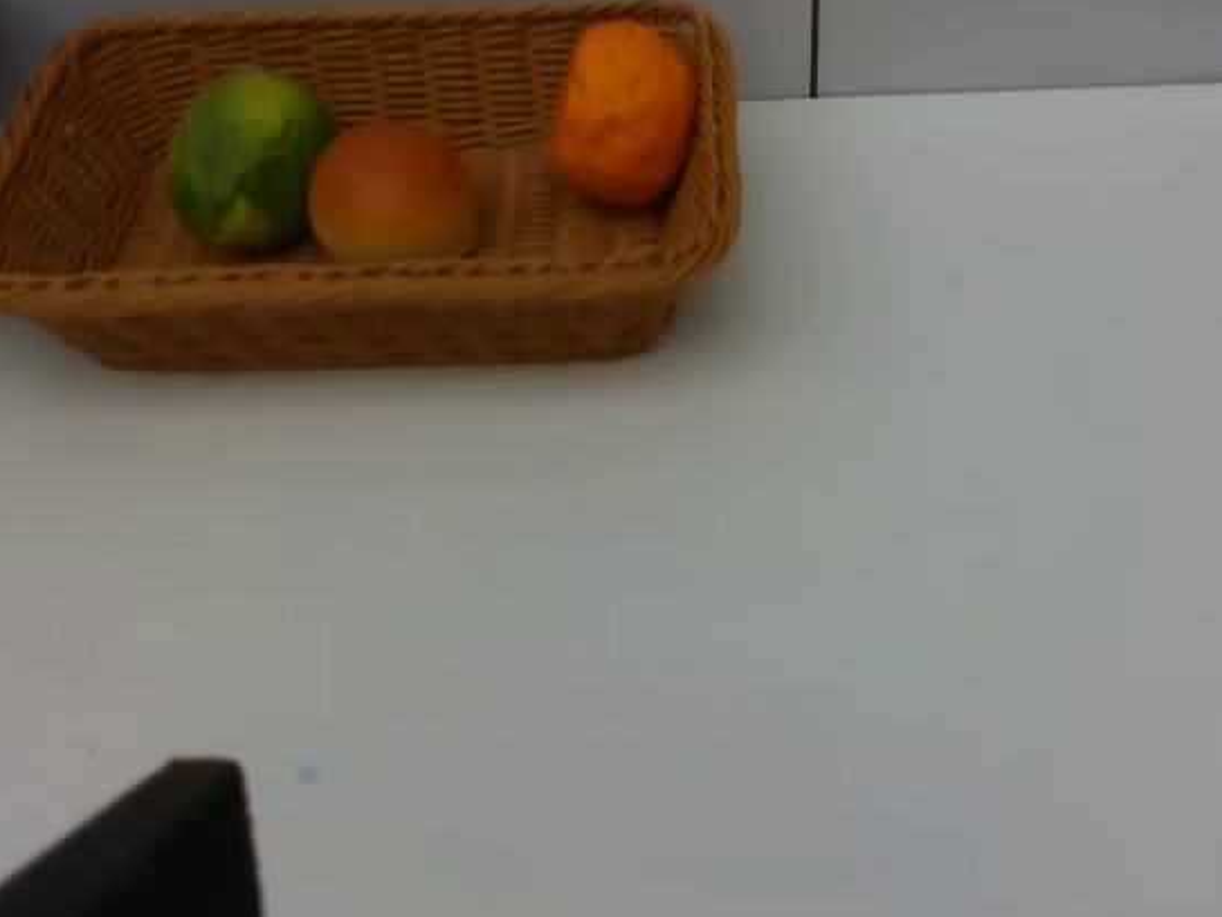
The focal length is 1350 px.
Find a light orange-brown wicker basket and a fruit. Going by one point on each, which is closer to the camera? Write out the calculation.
Light orange-brown wicker basket: pixel (569, 279), depth: about 48.0 cm
Fruit: pixel (630, 91), depth: about 54.4 cm
Compare the depths: 48.0 < 54.4
Closer: light orange-brown wicker basket
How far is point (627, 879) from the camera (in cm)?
39.6
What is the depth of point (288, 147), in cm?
54.5
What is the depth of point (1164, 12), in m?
0.633
